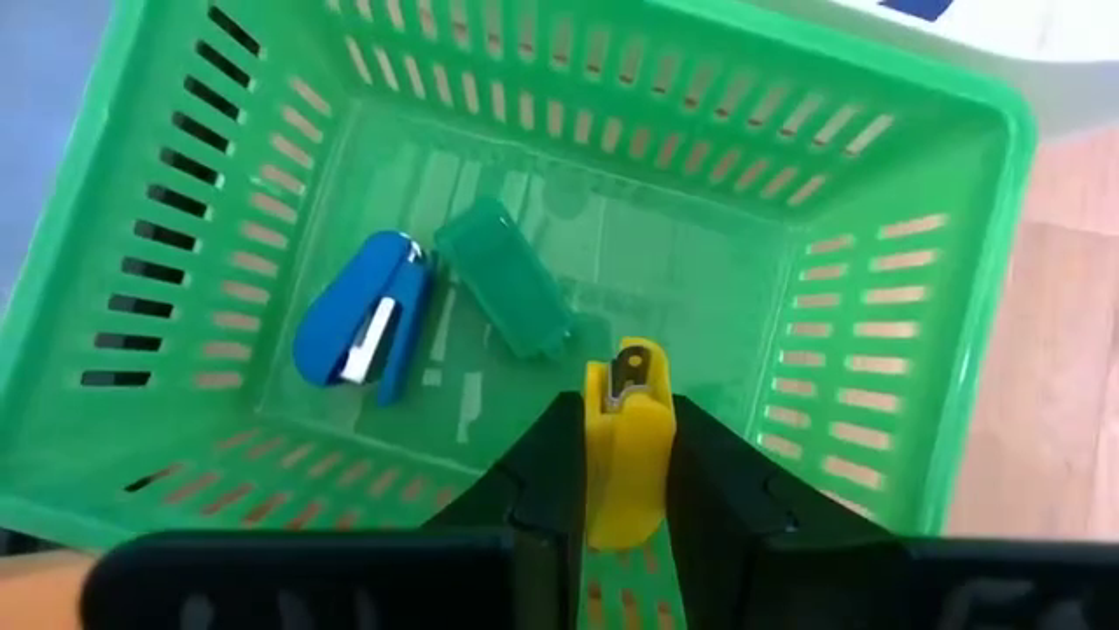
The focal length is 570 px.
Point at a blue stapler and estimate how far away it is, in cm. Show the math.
Location: (362, 324)
Edge pixels: (340, 383), (398, 231)
Apparent size = sqrt((398 - 340)^2 + (383 - 231)^2) = 163 px
Physical size ≈ 3.6 cm
Distance = focal length * physical size / apparent size = 570 * 3.6 / 163 = 12.6 cm
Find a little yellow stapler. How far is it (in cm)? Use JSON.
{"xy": [625, 443], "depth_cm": 8.8}
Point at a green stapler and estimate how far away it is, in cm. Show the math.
Location: (504, 284)
Edge pixels: (461, 216), (561, 351)
Apparent size = sqrt((561 - 461)^2 + (351 - 216)^2) = 168 px
Physical size ≈ 3.9 cm
Distance = focal length * physical size / apparent size = 570 * 3.9 / 168 = 13.2 cm
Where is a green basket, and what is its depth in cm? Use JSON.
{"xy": [918, 298], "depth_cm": 10.2}
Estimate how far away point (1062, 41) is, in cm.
15.4
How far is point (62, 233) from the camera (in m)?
0.09
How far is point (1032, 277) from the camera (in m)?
0.15
